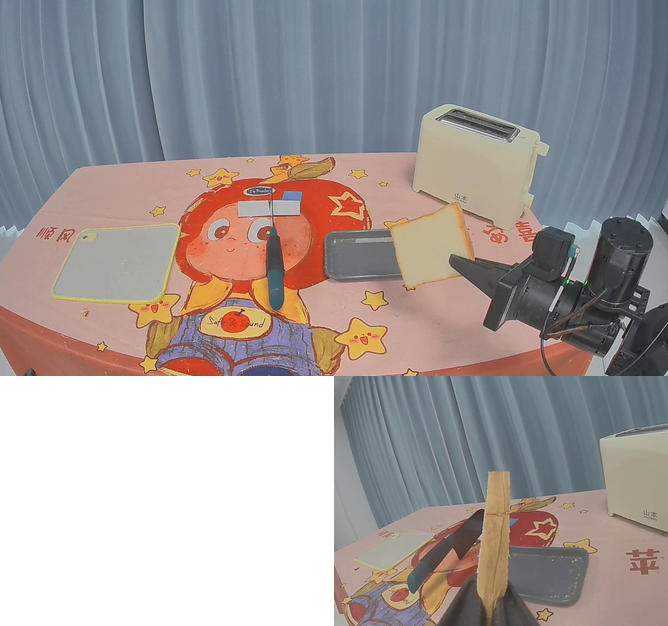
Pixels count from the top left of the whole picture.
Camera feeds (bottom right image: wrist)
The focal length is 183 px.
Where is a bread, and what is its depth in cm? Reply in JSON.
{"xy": [495, 537], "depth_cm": 8.0}
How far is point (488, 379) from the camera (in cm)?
111.2
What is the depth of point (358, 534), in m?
3.140
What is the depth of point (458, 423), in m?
1.318
